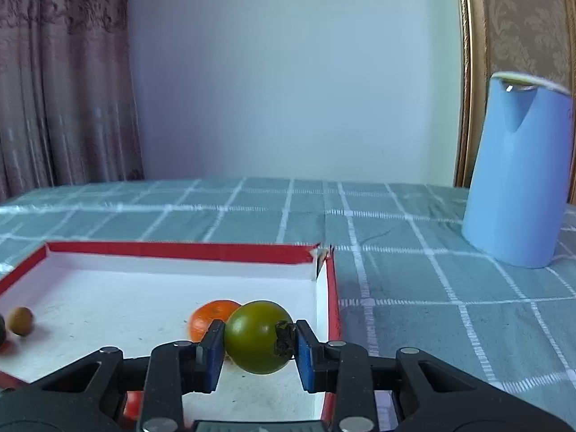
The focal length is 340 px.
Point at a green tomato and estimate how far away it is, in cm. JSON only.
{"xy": [248, 336], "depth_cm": 12.5}
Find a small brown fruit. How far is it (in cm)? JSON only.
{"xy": [20, 320], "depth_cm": 23.8}
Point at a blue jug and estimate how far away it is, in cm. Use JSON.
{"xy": [522, 171], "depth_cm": 29.5}
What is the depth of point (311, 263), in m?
0.312
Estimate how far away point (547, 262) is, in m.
0.314
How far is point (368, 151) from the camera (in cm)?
100.8
